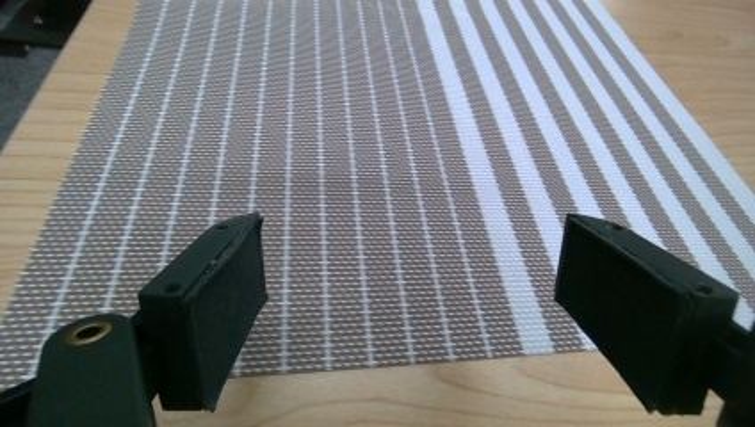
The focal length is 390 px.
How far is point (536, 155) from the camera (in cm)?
18.0
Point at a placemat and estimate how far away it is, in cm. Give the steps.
Location: (374, 161)
Edges: (59, 194), (728, 164)
Size in pixels = sqrt((728 - 59)**2 + (194 - 164)**2) = 670 px
Physical size ~ 30.1 cm
Depth = focal length * physical size / size in pixels = 390 * 30.1 / 670 = 17.5 cm
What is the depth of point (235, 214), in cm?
13.7
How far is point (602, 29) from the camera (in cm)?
26.5
